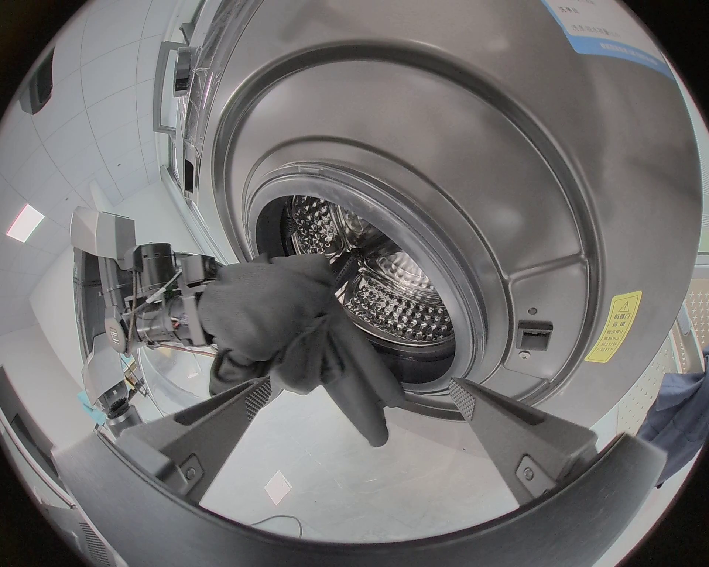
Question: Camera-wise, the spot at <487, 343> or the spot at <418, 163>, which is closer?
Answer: spot at <418, 163>

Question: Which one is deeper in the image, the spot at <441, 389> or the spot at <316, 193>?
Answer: spot at <441, 389>

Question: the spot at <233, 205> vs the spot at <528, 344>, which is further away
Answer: spot at <233, 205>

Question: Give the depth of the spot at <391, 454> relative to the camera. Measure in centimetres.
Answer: 39.7

